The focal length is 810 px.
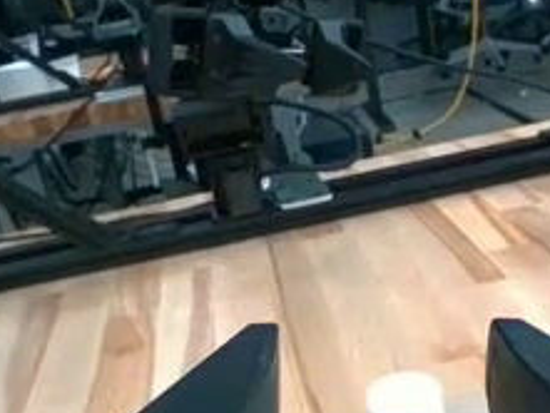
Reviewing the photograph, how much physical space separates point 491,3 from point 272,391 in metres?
5.147

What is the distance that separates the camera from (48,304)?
72.2cm

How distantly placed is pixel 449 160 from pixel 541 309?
0.330 meters

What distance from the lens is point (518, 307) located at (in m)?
0.552

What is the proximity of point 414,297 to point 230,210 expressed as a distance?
239 mm

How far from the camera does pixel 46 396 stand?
0.563 m

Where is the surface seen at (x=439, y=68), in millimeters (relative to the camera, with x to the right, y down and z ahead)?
(978, -815, 4784)

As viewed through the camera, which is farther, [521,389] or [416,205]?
[416,205]

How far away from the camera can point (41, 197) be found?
0.767m

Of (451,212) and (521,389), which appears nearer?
(521,389)

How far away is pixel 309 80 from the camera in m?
0.628

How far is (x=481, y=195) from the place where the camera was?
779 millimetres

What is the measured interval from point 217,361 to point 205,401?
0.012 meters

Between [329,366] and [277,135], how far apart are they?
1.211 ft

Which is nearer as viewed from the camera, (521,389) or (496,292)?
(521,389)

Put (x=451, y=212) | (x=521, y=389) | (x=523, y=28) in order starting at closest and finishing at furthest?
(x=521, y=389) → (x=451, y=212) → (x=523, y=28)

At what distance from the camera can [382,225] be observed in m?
0.749

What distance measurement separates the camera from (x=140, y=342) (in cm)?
61.6

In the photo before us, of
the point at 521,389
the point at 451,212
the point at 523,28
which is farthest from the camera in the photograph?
the point at 523,28

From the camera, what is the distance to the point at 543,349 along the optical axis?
3.66 inches

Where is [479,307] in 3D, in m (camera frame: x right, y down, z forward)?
(0.144, 0.071, 0.563)

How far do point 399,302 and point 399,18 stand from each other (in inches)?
174.89

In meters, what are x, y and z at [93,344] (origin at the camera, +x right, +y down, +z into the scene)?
(-0.137, 0.106, 0.626)
